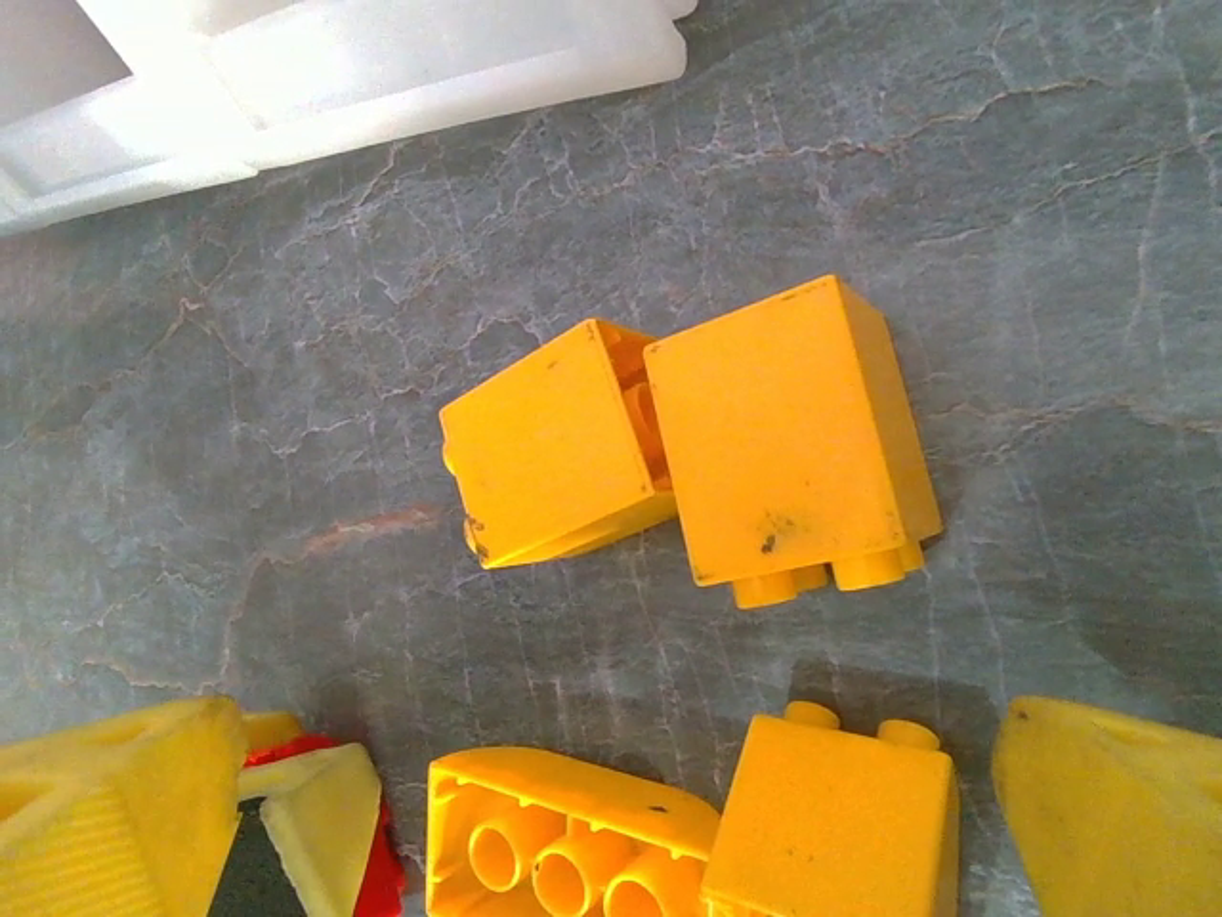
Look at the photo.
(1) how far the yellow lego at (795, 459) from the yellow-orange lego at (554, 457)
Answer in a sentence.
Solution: The distance separating the yellow lego at (795, 459) and the yellow-orange lego at (554, 457) is roughly 4.2 cm.
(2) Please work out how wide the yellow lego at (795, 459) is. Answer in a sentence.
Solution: A gripper closing on the yellow lego at (795, 459) needs an opening of about 4.0 cm.
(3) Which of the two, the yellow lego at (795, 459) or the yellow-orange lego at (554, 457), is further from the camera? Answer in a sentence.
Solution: Comparing the yellow lego at (795, 459) with the yellow-orange lego at (554, 457), the object at greater depth is the yellow-orange lego.
